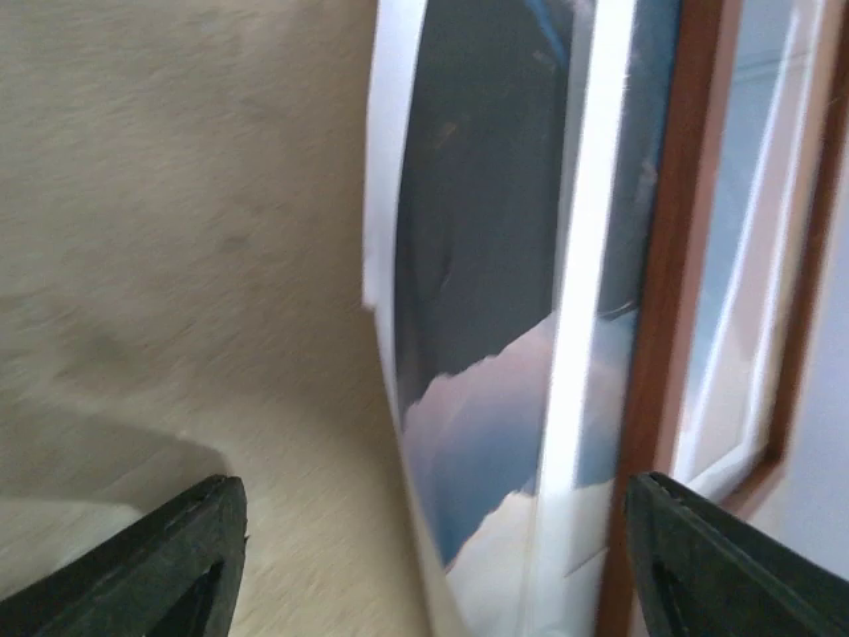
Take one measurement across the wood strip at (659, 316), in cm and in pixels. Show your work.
Physical size ≈ 2.3 cm
Opposite edges: (640, 314), (694, 321)
Size in the image = √((694 - 640)² + (321 - 314)²) = 54 px
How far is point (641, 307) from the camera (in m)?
0.211
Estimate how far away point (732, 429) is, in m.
0.358
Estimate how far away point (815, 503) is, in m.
0.608
